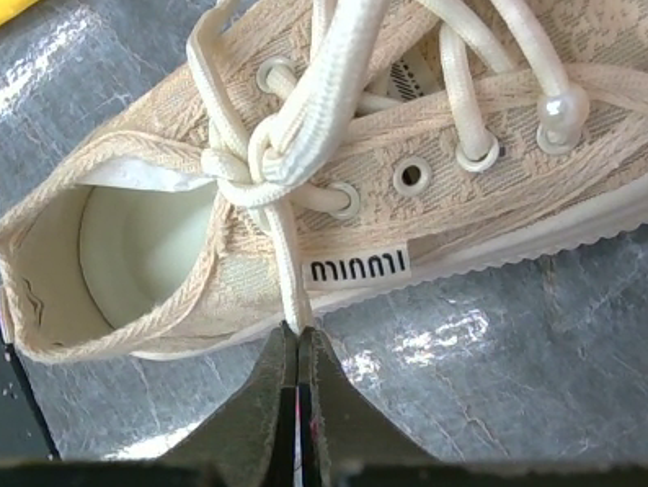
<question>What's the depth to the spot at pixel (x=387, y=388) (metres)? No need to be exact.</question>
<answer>Close to 0.22 m.</answer>
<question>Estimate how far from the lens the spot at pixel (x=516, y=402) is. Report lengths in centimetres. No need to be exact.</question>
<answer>Its depth is about 20 cm.</answer>
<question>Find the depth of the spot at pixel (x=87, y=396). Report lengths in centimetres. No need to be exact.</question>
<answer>It's roughly 29 cm from the lens.</answer>
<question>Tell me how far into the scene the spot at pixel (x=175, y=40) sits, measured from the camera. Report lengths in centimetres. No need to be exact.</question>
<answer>Looks like 23 cm.</answer>
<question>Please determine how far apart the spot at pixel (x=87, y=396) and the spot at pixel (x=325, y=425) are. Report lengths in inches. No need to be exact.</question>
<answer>About 9 in, straight-line.</answer>
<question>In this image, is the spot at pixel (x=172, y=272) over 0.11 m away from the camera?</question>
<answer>Yes</answer>
